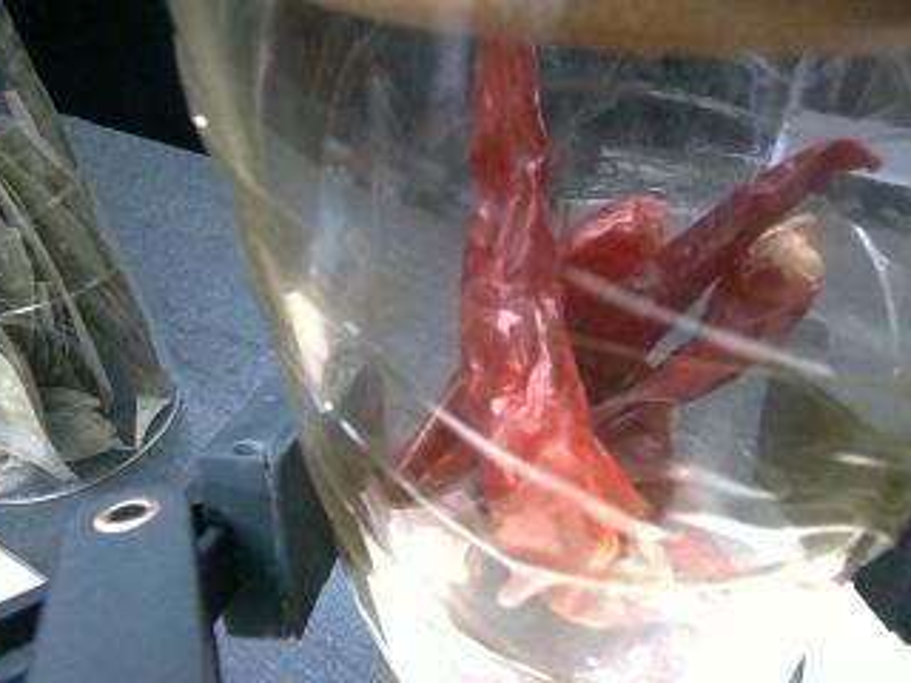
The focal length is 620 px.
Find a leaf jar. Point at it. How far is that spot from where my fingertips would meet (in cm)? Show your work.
Where the fingertips would meet: pixel (566, 377), depth ≈ 11.2 cm
Leaf jar: pixel (46, 394), depth ≈ 16.1 cm
Forward = object depth - fingertip depth = 16.1 - 11.2 = 4.9 cm
Right of the fingertips ≈ -13.2 cm
Down from the fingertips ≈ 0.7 cm
Straight-line distance = √(forward² + right² + down²) = √(4.9² + (-13.2)² + 0.7²) = 14.1 cm
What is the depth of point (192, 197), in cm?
30.8
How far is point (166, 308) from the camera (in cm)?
24.1
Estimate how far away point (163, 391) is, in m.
0.197
